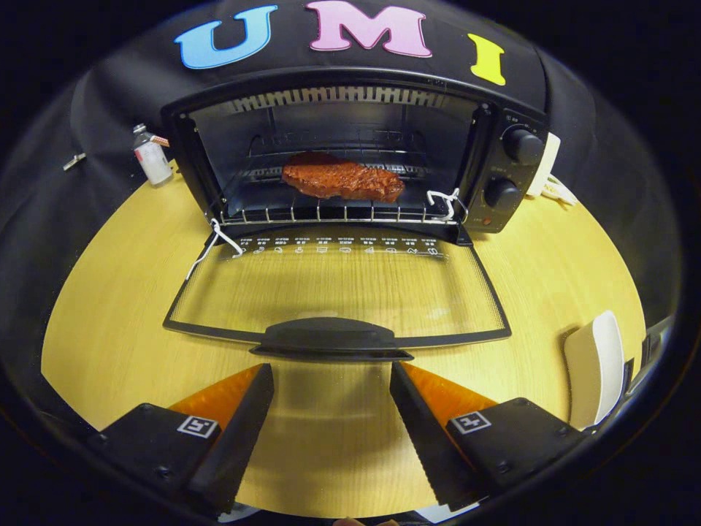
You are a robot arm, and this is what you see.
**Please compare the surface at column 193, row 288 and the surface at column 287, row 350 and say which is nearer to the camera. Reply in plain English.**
Going with the surface at column 287, row 350.

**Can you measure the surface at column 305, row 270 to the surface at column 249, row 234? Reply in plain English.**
Roughly 7.3 centimeters in a straight line.

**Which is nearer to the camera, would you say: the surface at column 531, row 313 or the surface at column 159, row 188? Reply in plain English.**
The surface at column 531, row 313 is closer.

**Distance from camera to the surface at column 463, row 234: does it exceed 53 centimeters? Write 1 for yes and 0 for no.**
0

